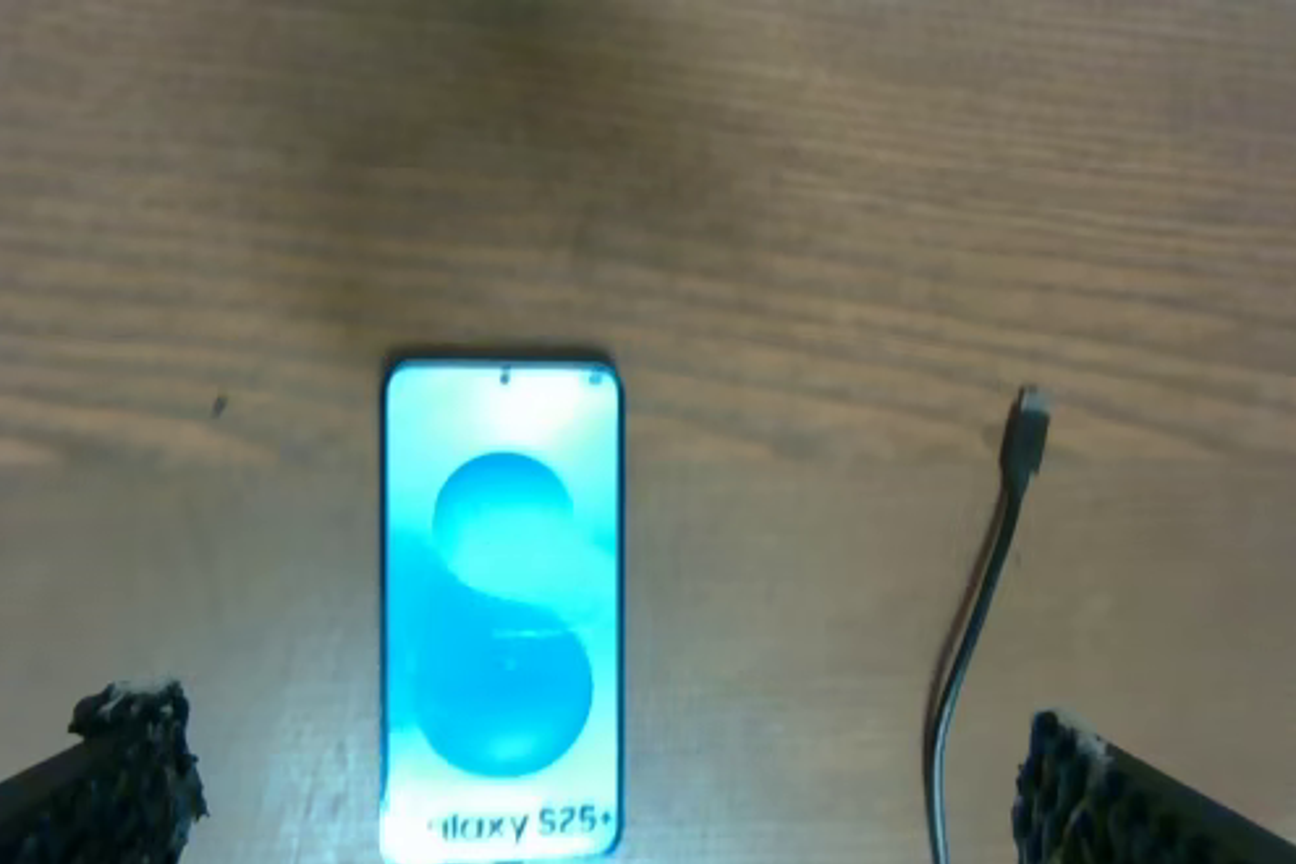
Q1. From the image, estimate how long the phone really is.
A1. Approx. 6.2 inches

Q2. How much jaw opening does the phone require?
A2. Approx. 2.9 inches

